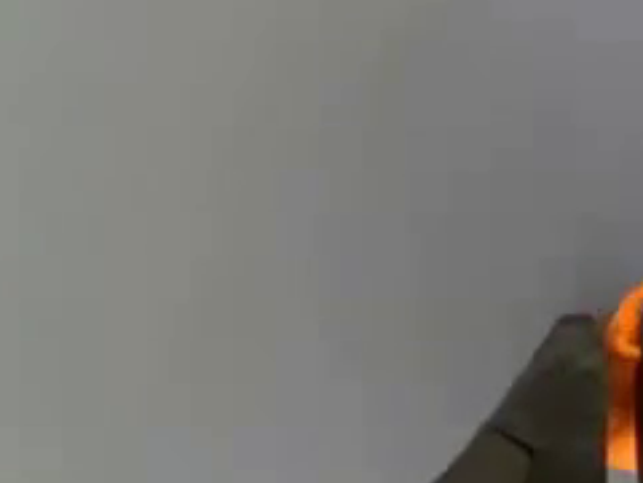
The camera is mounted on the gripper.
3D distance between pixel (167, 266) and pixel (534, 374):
5.1 centimeters.
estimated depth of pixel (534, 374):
8.4 centimeters.
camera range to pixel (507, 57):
10.2 centimeters.
